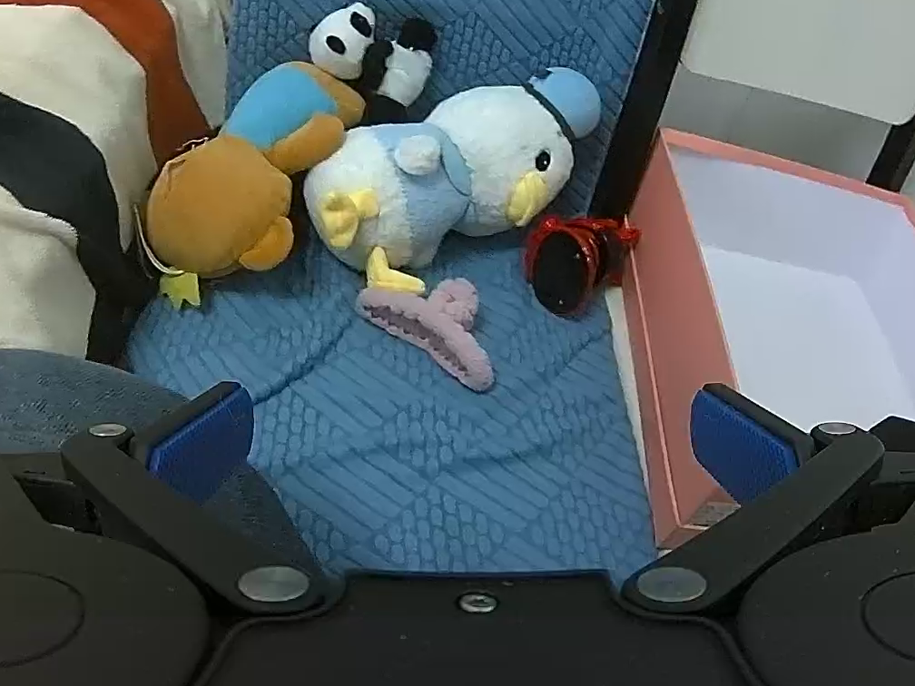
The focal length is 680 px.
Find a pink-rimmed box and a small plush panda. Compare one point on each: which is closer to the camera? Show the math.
Pink-rimmed box: pixel (789, 284), depth: about 65.6 cm
Small plush panda: pixel (386, 71), depth: about 58.7 cm
Comparison: 58.7 < 65.6
Answer: small plush panda
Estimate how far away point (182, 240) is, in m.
0.464
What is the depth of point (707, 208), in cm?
63.1
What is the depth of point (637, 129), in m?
0.601
